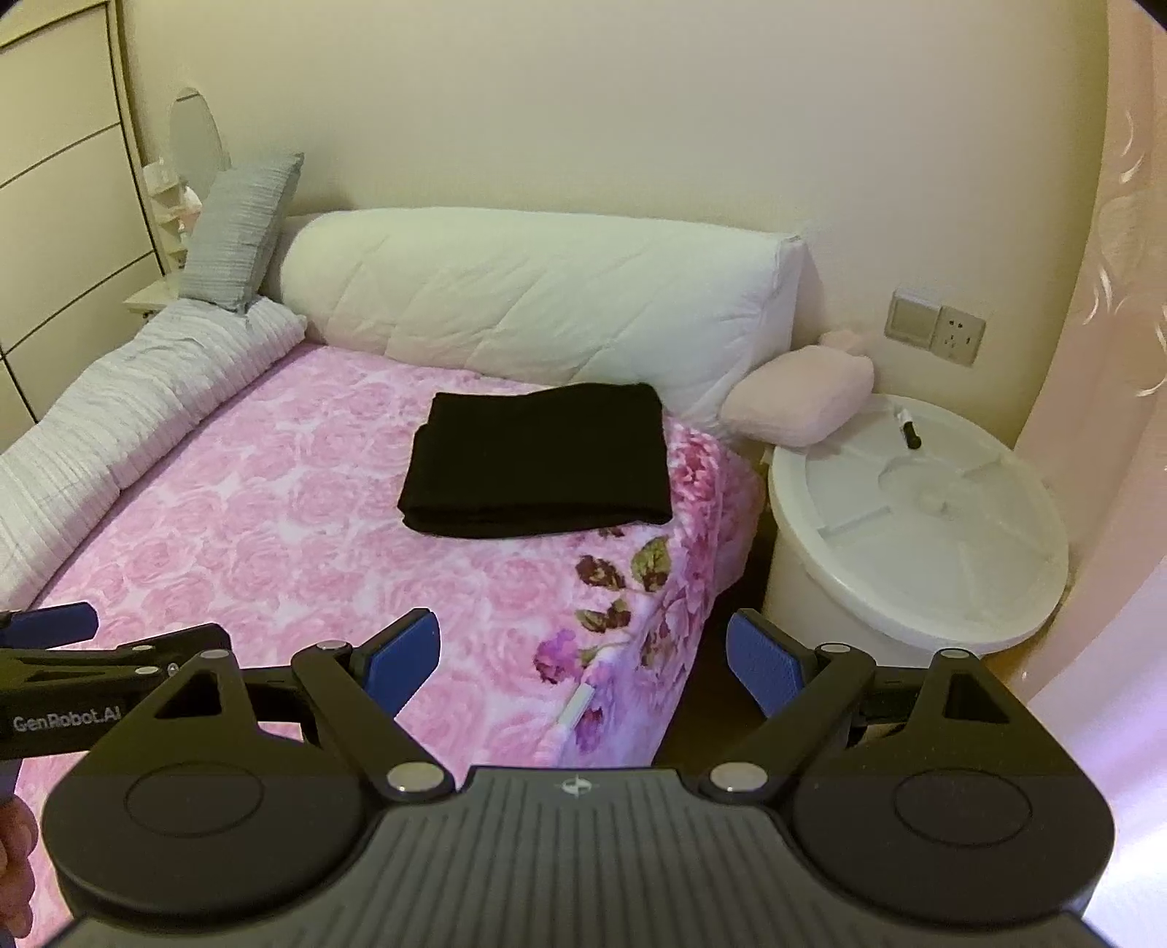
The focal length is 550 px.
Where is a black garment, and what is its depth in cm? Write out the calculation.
Position in the image: (565, 459)
Opposite edges: (409, 469), (666, 452)
Size in pixels = √((666 − 409)² + (469 − 452)²) = 258 px
Real size ≈ 34.4 cm
Depth = focal length × real size ÷ size in pixels = 550 × 34.4 ÷ 258 = 73.3 cm
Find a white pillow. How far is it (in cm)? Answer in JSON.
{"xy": [144, 396], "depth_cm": 83.4}
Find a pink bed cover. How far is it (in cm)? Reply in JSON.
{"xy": [269, 531], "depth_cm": 72.8}
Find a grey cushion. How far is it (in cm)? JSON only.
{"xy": [237, 232], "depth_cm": 97.4}
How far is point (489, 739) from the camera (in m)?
0.490
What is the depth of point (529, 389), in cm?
88.9
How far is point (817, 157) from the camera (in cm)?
65.5
